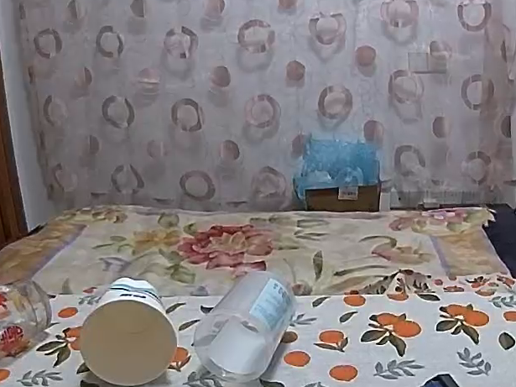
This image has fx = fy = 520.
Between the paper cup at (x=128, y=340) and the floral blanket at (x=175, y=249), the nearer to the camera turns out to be the paper cup.
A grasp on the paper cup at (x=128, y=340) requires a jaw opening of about 6.9 cm.
